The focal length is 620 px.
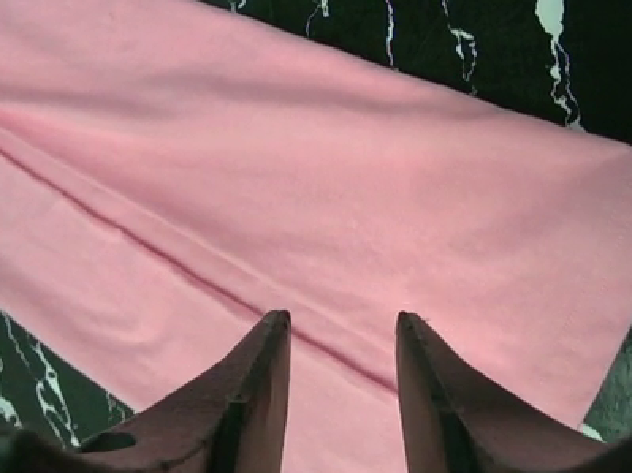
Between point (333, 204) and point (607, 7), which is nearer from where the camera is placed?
point (607, 7)

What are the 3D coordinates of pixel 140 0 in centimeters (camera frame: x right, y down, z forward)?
(-9.1, -12.3, 32.9)

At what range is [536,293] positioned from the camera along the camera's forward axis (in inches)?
10.18

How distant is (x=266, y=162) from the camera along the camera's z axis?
0.31 meters

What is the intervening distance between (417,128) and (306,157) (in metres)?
0.06

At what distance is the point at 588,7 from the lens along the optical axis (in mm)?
234

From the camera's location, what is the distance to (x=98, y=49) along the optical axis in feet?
1.13

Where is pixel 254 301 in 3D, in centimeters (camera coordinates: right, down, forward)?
(-3.2, 3.4, 32.4)

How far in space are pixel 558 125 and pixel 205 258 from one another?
0.19 m

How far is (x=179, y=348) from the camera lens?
13.93 inches

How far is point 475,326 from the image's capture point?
0.27 metres

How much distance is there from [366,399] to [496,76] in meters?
0.16

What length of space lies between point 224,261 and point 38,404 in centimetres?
20.1

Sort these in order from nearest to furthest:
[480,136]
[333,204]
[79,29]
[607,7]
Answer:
[607,7] → [480,136] → [333,204] → [79,29]

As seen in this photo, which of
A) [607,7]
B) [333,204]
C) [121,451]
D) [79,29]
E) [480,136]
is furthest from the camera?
[79,29]

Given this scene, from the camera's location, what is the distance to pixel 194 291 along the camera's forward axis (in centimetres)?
34.0

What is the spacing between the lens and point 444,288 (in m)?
0.28

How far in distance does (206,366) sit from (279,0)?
195 millimetres

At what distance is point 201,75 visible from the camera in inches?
12.42

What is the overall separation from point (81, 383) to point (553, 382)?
29.4cm

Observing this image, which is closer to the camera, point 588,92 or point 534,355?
point 588,92

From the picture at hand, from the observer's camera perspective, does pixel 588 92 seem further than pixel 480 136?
No

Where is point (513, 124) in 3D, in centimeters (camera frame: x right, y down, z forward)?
(8.2, -4.6, 25.2)
